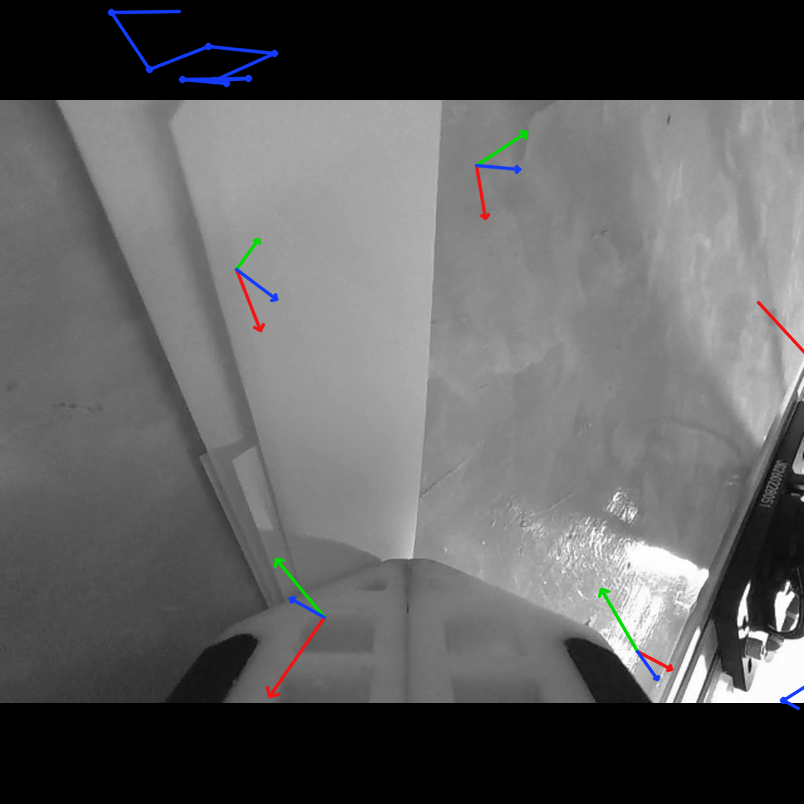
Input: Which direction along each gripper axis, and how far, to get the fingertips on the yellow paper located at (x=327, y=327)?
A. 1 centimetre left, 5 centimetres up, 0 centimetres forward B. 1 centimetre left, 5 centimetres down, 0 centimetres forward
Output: A
